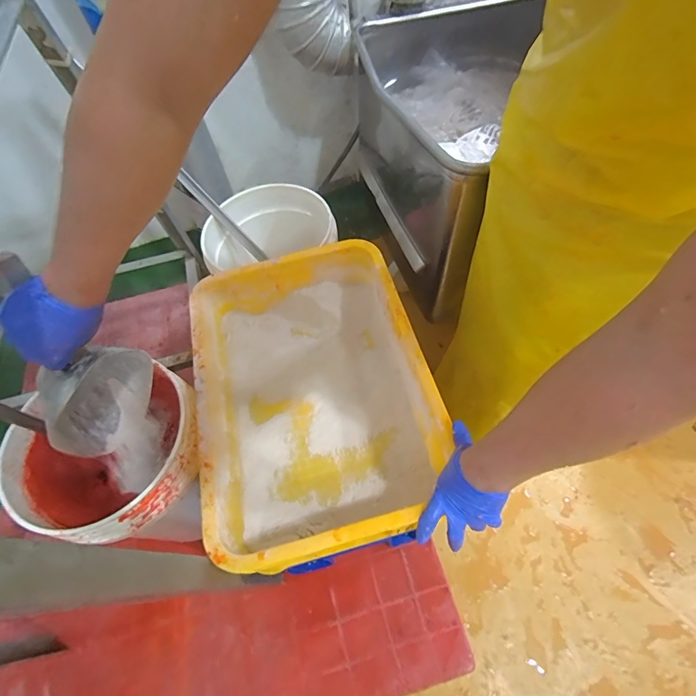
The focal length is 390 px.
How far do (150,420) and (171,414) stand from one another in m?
0.037

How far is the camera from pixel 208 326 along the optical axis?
2.367 ft

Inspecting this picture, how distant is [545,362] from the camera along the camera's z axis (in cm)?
59.2

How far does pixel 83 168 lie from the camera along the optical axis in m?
0.328

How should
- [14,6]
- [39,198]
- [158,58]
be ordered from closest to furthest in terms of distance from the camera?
[158,58], [14,6], [39,198]

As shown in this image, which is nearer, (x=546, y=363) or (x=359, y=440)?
(x=546, y=363)

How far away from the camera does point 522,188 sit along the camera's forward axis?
513mm

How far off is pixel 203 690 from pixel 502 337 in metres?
0.877

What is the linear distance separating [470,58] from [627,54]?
4.980 ft

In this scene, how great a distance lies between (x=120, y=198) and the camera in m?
0.344

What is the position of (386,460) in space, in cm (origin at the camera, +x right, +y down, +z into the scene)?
(7.0, 20.5, 70.5)

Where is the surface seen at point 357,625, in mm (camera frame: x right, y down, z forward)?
(19, 561, 786)

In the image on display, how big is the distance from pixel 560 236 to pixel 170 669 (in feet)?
3.475

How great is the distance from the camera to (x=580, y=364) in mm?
303

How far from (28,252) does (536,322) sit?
138.3 cm

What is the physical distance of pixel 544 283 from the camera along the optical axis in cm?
55.1

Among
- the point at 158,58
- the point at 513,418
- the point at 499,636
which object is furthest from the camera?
the point at 499,636

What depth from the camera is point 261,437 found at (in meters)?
0.748

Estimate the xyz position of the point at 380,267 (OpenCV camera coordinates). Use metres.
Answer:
(0.061, -0.152, 0.734)

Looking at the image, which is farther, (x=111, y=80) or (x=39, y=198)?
(x=39, y=198)

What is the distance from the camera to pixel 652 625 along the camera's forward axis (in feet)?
2.890

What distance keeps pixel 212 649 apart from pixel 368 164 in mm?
1242

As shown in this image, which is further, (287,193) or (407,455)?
(287,193)
